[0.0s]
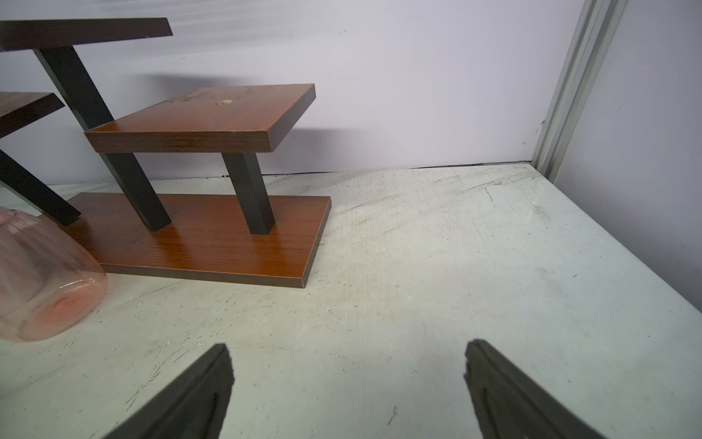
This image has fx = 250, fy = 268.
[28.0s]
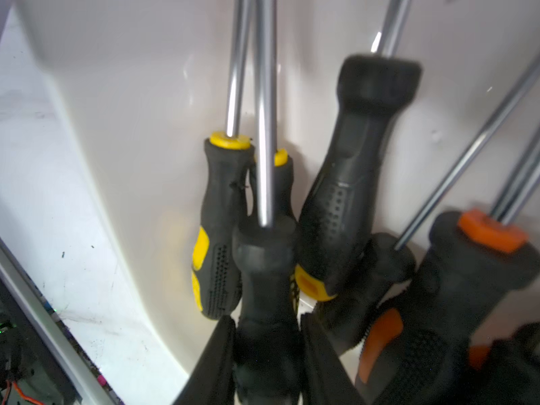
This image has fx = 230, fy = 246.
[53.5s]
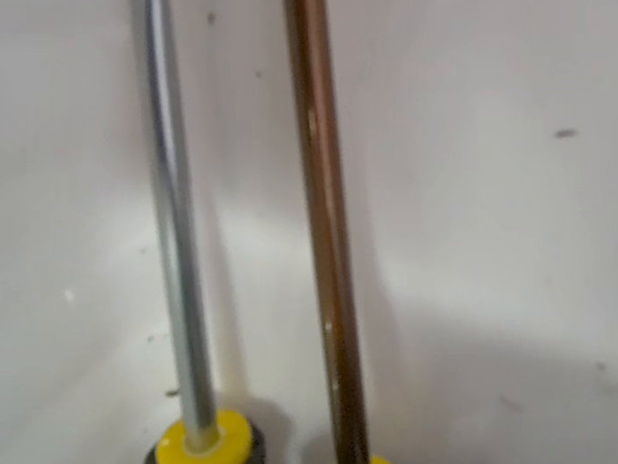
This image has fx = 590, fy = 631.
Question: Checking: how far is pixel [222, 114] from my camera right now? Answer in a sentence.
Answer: I'd say 8.5cm.

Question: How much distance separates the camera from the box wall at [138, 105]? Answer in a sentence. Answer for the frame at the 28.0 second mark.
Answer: Its depth is about 6.2cm.

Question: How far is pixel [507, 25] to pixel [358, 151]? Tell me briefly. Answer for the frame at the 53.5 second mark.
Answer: Straight line: 2.4cm.

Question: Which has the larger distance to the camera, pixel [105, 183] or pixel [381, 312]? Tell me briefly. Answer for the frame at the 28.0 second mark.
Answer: Farther: pixel [381, 312]

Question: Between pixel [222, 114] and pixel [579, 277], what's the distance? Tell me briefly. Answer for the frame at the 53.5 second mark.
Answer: Somewhere around 5.3cm.

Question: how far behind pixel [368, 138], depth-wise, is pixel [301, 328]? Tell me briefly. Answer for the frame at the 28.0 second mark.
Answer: Something like 2.5cm.

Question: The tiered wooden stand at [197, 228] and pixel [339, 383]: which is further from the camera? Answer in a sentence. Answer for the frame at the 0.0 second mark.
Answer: The tiered wooden stand at [197, 228] is further.

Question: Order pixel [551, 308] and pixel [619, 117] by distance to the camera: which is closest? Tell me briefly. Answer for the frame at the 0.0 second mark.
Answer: Closer: pixel [551, 308]

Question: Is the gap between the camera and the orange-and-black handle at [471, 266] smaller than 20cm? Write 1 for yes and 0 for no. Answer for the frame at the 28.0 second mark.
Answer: 1

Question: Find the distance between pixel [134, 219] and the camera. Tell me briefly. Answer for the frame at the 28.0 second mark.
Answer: Looks like 7.5cm.

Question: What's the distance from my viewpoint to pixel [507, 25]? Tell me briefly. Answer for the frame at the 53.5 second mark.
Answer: Roughly 6.9cm from the viewpoint.

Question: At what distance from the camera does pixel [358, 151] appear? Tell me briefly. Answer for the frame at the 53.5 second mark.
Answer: About 7.9cm.

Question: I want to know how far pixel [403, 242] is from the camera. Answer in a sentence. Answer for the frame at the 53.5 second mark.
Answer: Its depth is about 8.2cm.

